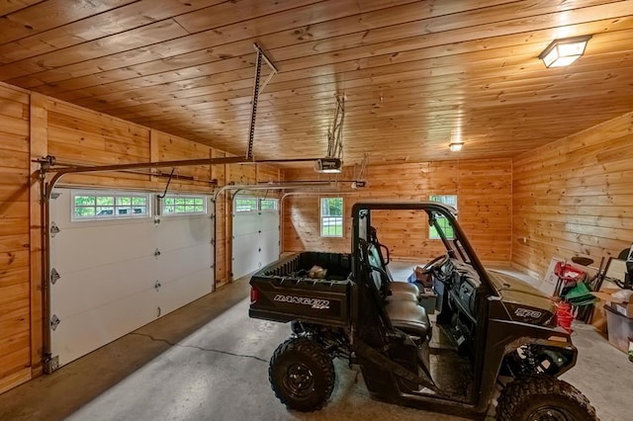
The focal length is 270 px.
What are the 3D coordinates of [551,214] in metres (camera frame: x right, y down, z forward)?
(4.42, 0.08, 5.10)

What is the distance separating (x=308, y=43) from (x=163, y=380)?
3137mm

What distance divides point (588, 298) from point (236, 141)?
5.84 meters

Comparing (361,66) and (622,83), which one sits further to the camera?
(622,83)

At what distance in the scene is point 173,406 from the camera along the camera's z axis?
2225mm

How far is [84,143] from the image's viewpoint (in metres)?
3.05

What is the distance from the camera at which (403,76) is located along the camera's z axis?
7.61 feet

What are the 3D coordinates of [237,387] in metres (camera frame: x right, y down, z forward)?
(-0.71, 1.61, 2.45)

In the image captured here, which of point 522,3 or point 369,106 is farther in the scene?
point 369,106

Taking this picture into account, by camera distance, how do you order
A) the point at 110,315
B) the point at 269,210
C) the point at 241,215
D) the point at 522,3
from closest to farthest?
the point at 522,3, the point at 110,315, the point at 241,215, the point at 269,210

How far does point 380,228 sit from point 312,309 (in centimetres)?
593

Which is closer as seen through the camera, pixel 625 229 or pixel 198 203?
pixel 625 229

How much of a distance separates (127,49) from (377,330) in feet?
8.88

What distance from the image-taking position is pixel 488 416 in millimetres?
2096

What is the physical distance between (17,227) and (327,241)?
669 centimetres

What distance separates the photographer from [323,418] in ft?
6.86

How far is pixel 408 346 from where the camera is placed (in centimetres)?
203

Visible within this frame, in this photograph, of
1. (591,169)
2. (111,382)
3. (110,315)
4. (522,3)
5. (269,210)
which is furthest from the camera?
(269,210)

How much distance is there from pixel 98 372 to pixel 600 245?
6.40 m

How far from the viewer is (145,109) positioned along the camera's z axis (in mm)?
3080

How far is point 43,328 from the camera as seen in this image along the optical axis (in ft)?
8.69

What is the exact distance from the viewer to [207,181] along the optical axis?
5043mm

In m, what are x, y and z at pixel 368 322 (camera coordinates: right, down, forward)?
(0.40, 0.87, 2.09)
